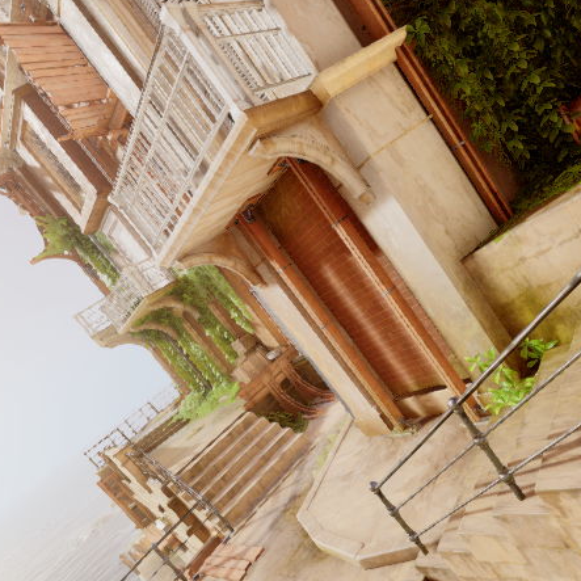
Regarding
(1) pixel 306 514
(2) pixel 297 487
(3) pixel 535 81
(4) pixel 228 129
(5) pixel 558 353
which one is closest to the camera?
(5) pixel 558 353

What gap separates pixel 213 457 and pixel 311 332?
5.48 m

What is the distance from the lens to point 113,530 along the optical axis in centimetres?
4971

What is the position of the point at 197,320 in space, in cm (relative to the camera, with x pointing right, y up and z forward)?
(-338, -123, 1619)

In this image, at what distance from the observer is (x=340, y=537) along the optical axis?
5152 mm

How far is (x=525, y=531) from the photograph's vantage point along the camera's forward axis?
9.28ft

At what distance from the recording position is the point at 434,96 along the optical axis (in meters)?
4.98

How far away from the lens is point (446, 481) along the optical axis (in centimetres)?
472

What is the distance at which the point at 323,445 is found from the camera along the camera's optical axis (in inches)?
353

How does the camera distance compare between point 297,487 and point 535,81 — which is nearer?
point 535,81

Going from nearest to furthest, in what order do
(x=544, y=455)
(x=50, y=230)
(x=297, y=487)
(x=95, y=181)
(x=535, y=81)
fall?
(x=544, y=455)
(x=535, y=81)
(x=297, y=487)
(x=95, y=181)
(x=50, y=230)

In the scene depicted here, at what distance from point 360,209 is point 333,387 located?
3.52m

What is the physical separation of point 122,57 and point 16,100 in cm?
1142

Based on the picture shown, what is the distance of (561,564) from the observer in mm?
2758

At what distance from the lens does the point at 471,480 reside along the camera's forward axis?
4.13 meters

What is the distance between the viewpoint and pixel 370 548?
4.56 m

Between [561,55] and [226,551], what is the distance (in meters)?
9.13

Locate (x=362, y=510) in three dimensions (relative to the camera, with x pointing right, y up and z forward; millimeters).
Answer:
(1000, -3049, 5395)

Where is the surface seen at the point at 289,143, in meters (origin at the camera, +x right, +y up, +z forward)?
(0.02, 1.46, 4.51)

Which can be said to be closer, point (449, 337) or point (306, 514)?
point (449, 337)

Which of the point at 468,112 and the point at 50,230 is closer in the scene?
the point at 468,112

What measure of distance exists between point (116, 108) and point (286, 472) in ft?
35.1

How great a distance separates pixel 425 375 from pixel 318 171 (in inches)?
134
